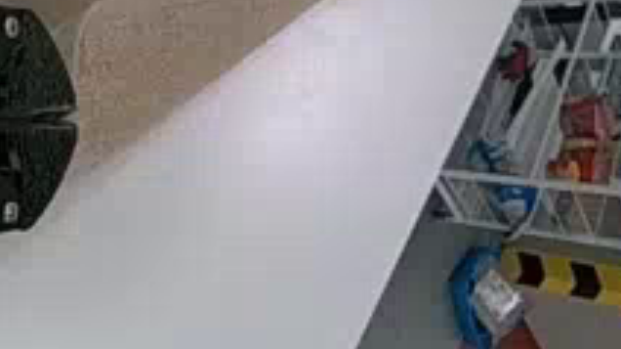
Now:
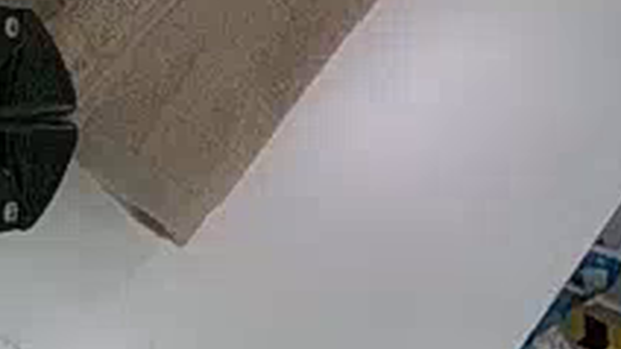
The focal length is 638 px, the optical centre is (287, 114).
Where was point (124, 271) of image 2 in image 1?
out of view
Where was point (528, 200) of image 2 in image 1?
[376, 75]
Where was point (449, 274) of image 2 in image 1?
[300, 159]
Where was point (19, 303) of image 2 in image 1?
out of view
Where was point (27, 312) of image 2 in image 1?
out of view
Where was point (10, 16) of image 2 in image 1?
on the gripper
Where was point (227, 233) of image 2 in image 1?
out of view
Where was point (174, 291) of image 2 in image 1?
out of view
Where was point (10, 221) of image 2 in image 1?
on the gripper
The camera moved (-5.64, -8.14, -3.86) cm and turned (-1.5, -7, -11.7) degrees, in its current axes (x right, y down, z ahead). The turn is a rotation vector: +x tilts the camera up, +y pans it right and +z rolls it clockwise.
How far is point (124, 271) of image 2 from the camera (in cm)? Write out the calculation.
In image 1: out of view, so can't triangulate
Depth ≈ 27.1 cm
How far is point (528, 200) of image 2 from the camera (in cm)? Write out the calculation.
In image 1: (376, 75)
Lens distortion: small
Without the rotation = (376, 75) rotated by (1.5, 7, 11.7) degrees = (465, 85)
Parallax in y = 85 - 200 = -115 px
Pixels from centre = 85 - 114 = -29 px
Depth = (focal length × move down - pixels from centre × move ahead) / parallax = (638 × (-8.14) - (-29) × (-3.86)) / (-115) = (-5193.32 - 111.94) / (-115) = -5305.26 / (-115) = 46.1 cm
